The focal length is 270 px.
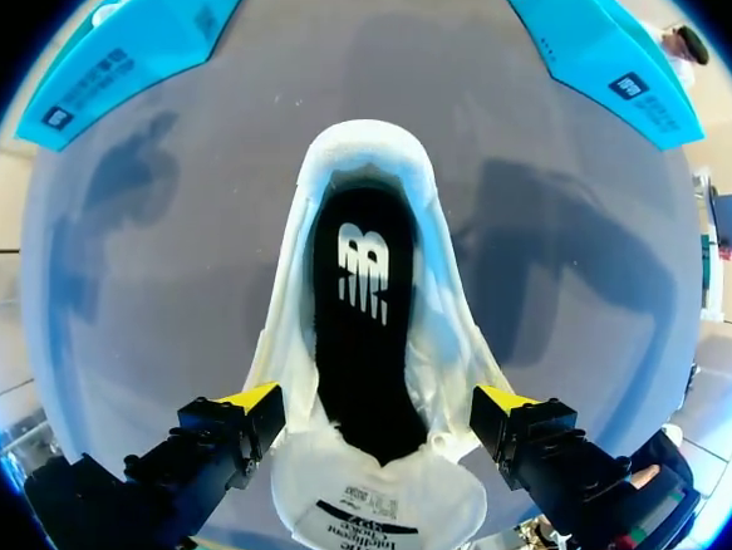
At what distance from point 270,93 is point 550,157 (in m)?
0.276

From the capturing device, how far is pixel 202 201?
185 millimetres

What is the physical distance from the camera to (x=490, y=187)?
199 mm

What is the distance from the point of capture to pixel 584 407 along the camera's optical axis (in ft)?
0.696

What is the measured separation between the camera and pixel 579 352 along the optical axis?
209mm

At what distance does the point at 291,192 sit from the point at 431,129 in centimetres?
12.6

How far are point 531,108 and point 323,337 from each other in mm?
301

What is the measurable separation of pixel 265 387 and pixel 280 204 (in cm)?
14.0

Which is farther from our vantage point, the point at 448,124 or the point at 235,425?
the point at 448,124

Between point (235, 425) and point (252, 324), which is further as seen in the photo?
point (252, 324)

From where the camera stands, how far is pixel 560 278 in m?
0.205

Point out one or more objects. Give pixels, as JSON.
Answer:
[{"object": "white logo", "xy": [363, 253]}]

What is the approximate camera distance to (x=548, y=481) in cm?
4.0

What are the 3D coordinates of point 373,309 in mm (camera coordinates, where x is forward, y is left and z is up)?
(155, -4, -20)

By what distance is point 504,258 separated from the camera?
7.91 inches

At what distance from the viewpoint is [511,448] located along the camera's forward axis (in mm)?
62

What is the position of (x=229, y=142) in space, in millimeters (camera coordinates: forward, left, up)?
(185, 118, 115)

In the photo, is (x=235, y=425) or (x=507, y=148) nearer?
(x=235, y=425)
